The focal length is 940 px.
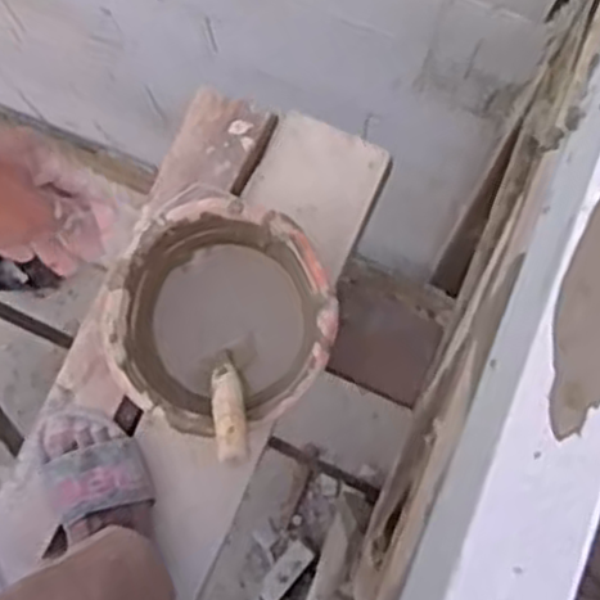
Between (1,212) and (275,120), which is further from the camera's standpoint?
(275,120)

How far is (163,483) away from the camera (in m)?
1.293

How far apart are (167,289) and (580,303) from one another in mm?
777

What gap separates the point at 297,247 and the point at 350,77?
0.806 meters

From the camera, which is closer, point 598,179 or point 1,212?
point 1,212

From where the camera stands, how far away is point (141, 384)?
42.77 inches

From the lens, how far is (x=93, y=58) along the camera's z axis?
7.695 ft

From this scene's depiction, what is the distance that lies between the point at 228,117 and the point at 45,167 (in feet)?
2.365

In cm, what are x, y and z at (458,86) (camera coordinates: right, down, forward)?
(28.4, -38.4, 164.9)

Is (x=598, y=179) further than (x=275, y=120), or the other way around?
(x=275, y=120)

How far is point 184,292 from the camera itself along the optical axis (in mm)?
1319

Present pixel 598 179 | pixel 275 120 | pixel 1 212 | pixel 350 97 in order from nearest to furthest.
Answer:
pixel 1 212
pixel 598 179
pixel 275 120
pixel 350 97

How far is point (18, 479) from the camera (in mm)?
1222

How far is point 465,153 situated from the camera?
6.313ft

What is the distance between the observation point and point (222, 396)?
3.409 feet

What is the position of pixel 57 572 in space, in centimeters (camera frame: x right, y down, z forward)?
(-22.5, 24.8, 93.6)

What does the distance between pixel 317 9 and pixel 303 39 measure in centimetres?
12.8

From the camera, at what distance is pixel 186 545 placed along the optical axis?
127.2 centimetres

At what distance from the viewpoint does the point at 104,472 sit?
116.2cm

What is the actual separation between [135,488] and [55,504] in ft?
0.304

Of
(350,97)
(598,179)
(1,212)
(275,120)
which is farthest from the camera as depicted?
(350,97)

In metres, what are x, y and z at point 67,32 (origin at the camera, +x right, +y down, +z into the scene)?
(-0.572, -0.658, 2.268)

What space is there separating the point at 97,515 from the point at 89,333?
222 mm
